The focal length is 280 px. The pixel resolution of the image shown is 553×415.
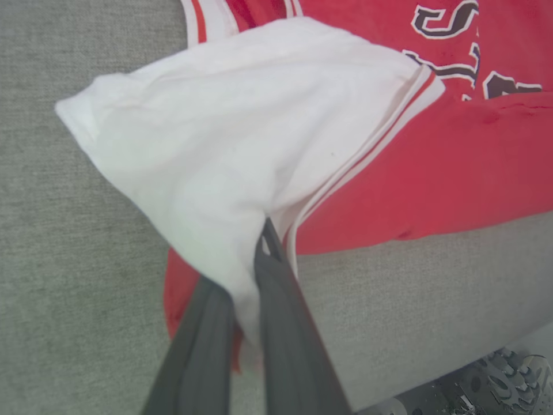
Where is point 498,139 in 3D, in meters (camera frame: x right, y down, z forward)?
(0.147, -0.045, 0.191)

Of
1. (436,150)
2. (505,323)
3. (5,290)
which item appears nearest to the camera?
(5,290)

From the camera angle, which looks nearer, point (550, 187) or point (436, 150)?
point (436, 150)

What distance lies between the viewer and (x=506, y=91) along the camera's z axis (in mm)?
201

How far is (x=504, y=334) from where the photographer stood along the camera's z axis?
0.221 m

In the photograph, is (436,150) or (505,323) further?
(505,323)

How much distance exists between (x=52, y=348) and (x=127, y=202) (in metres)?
0.067

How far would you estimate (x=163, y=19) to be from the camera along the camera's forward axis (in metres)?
0.128

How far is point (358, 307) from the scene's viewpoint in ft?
0.537

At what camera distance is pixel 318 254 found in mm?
154

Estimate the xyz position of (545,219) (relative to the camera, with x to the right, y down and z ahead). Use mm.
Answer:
(209, 9, 225)

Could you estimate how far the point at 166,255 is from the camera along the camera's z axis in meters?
0.125

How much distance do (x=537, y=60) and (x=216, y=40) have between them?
9.96 inches

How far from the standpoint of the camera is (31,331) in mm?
106

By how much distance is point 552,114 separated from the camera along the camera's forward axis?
0.695 ft

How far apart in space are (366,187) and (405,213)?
3.0cm

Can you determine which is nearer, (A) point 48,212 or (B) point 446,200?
(A) point 48,212

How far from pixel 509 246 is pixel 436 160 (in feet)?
0.331

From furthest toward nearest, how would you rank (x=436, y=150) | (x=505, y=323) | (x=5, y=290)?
(x=505, y=323) > (x=436, y=150) > (x=5, y=290)

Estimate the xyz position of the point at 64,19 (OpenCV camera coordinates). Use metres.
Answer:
(-0.094, -0.083, 0.113)

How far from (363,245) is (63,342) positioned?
0.475 ft

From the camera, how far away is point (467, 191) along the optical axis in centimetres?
18.0

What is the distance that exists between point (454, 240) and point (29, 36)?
25.4 cm
